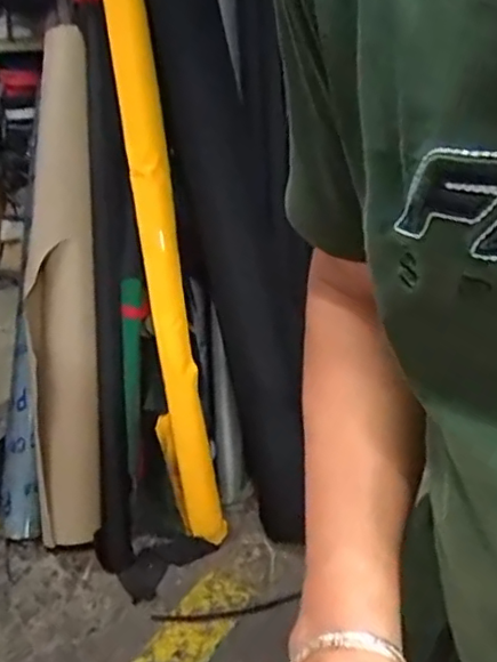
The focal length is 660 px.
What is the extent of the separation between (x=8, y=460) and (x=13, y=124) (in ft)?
3.43

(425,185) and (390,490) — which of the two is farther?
(390,490)

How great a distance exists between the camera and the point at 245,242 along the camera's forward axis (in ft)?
5.73

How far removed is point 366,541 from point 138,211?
1350mm

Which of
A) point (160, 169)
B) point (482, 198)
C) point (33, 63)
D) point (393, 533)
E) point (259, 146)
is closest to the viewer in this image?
point (482, 198)

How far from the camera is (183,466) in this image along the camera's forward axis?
5.418 feet

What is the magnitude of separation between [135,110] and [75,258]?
393 millimetres

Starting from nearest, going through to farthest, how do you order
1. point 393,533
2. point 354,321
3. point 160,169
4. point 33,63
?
point 393,533 < point 354,321 < point 160,169 < point 33,63

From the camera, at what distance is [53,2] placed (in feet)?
5.93

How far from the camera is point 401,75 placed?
0.24m

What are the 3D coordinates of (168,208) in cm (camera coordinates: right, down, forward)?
(-19.4, -29.8, 158.1)

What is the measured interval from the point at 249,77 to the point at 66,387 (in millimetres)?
942

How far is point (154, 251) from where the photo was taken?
1588mm

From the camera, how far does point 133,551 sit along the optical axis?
1.64 metres

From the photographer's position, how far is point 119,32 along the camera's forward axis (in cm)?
155.9

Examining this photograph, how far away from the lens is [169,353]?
1616mm

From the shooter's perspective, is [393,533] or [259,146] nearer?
[393,533]

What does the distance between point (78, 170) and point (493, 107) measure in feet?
4.92

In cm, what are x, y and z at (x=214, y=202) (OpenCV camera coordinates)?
(-8.8, -32.8, 166.6)

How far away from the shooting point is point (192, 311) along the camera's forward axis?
1663 mm

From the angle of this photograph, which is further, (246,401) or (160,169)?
(246,401)

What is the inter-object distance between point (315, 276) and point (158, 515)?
4.523 feet

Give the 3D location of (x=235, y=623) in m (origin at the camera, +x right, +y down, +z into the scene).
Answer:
(-0.028, 0.614, 1.419)
